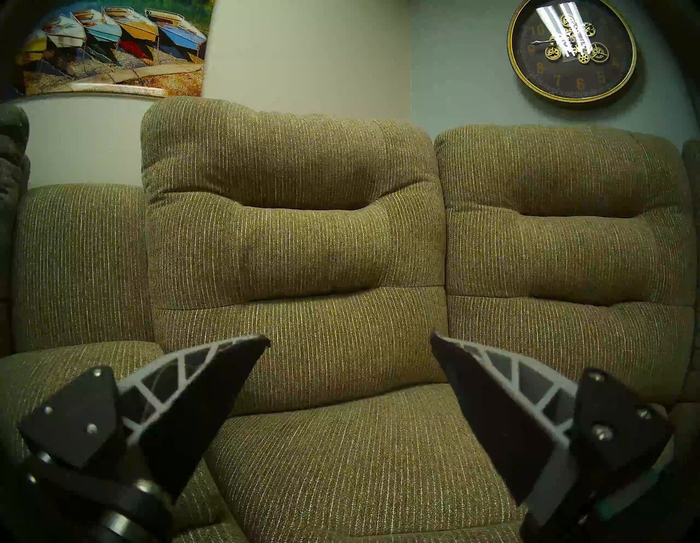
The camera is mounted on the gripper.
farther from camera: the surface at column 424, row 125 than the surface at column 513, row 169?
Yep
need distance the surface at column 446, row 124 to the surface at column 86, row 264
The real-world distance between the surface at column 446, row 124 and the surface at column 86, row 264 is approximately 154.6 centimetres.
How far off is the surface at column 557, row 293 from the surface at column 513, row 169?
Measured in 3D, the distance from the surface at column 513, row 169 to the surface at column 557, row 293 is 30.4 centimetres.
How far does the surface at column 557, row 293 lie from the point of view of this shot?
The surface at column 557, row 293 lies at roughly 53.4 centimetres from the camera.
From this vantage point, how far off is the surface at column 86, row 264?
Along the camera's viewing axis, the surface at column 86, row 264 is 43.1 centimetres out.
Checking: how far is the surface at column 241, row 320 from my camera right now?
From where the picture was taken, the surface at column 241, row 320 is about 48.7 centimetres away.
How far is the surface at column 446, row 124 from where the picture was taken?
In camera coordinates, the surface at column 446, row 124 has a depth of 132.0 centimetres.
